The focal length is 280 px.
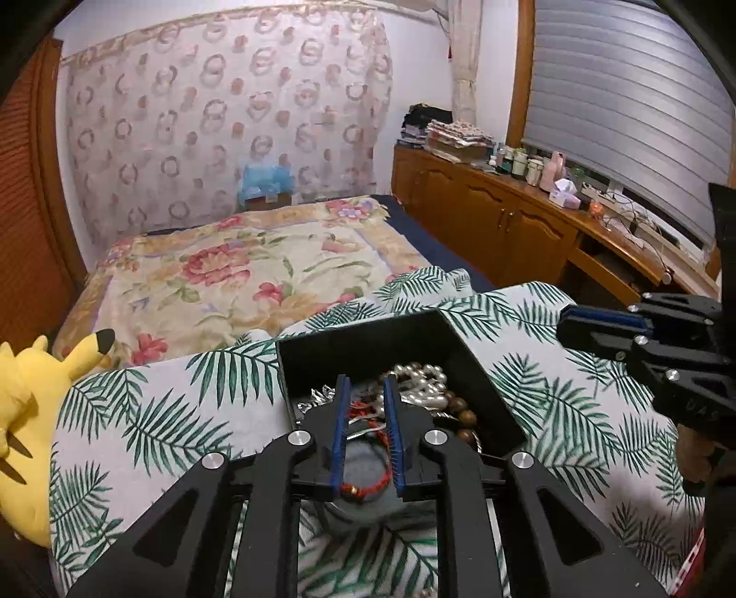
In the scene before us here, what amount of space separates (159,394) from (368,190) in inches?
81.80

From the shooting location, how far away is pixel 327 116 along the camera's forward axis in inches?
61.88

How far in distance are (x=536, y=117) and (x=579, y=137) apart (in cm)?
33.7

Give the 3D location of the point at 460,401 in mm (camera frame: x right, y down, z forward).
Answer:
(69, 66, 196)

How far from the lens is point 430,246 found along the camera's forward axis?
3.497ft

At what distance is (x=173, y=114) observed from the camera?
1.10m

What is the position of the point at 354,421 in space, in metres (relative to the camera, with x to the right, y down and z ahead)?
(-0.009, 0.073, 0.182)

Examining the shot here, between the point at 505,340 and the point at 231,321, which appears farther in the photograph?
the point at 231,321

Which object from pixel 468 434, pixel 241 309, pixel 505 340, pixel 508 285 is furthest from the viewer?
pixel 508 285

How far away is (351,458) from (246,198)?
1.83 metres

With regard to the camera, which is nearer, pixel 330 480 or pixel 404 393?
pixel 330 480

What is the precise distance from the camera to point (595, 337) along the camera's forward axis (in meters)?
0.11

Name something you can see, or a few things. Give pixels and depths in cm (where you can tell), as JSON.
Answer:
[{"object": "yellow plush toy", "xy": [28, 414]}, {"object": "floral cover", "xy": [253, 276], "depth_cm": 83.4}, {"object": "silver chain", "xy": [320, 396]}, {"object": "red cord bracelet", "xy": [364, 412]}, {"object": "palm-leaf cloth", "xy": [161, 414], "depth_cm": 18.2}, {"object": "greenish bangle", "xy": [368, 465]}]

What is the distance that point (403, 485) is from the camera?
6.4cm

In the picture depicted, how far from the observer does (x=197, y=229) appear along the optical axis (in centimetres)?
107.4

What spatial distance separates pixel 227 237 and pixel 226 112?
3.376ft

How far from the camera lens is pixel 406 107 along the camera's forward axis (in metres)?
1.72

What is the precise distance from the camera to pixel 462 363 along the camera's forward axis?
0.20 metres
